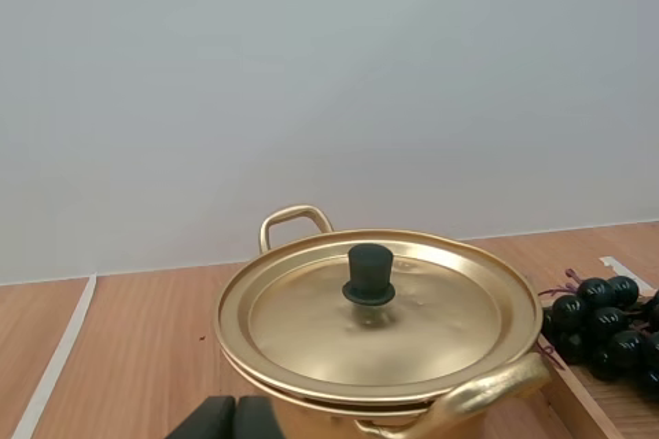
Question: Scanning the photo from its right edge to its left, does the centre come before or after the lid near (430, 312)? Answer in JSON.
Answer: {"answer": "after"}

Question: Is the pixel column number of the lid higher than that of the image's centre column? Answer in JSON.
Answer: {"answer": "yes"}

